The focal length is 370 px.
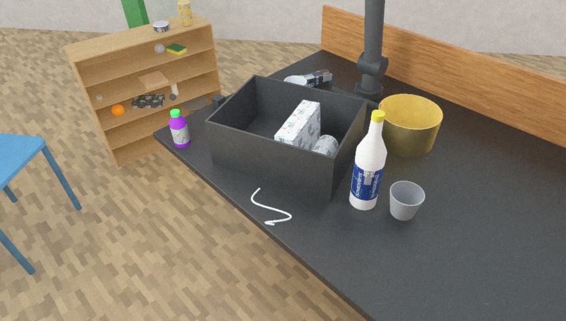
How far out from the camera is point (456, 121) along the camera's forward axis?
4.402ft

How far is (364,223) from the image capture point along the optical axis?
1.01m

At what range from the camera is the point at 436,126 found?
45.12 inches

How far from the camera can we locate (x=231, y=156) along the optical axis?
1.13 metres

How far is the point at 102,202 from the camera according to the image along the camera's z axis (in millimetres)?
1991

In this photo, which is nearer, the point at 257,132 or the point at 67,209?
the point at 257,132

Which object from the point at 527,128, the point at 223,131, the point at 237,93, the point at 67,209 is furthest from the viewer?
the point at 67,209

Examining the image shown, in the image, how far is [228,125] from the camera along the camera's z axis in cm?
120.5

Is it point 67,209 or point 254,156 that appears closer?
point 254,156

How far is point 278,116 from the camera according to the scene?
1343mm

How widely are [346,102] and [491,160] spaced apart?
0.50 m

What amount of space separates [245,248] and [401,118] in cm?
92.9

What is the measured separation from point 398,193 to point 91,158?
6.308ft

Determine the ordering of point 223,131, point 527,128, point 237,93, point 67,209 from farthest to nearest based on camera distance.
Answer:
point 67,209
point 527,128
point 237,93
point 223,131

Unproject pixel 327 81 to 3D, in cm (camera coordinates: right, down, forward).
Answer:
(18.5, -32.8, 155.4)

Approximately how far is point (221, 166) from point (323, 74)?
24.64 inches

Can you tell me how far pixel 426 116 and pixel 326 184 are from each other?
0.50m

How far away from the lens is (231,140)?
108.0 centimetres

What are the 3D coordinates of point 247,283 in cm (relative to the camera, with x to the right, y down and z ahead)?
(-15.2, 53.6, 161.9)

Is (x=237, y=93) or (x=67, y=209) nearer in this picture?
(x=237, y=93)

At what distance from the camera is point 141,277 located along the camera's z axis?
165.1 centimetres

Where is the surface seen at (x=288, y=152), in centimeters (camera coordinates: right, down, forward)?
(1.4, -2.3, 100.8)

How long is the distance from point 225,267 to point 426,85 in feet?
3.80
